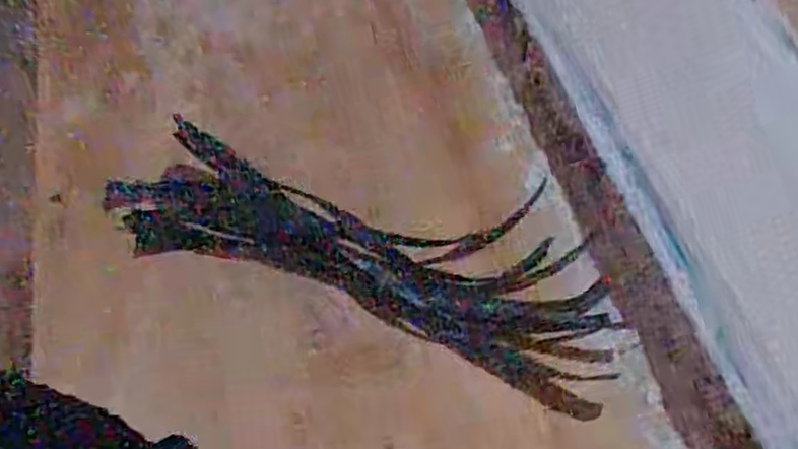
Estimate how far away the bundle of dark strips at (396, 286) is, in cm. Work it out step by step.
Edge pixels: (106, 184), (619, 374)
Actual size ~ 36.7 cm
Size in pixels = sqrt((619 - 106)**2 + (374 - 184)**2) = 547 px
Focal length ~ 780 px
Depth = focal length * actual size / size in pixels = 780 * 36.7 / 547 = 52.3 cm
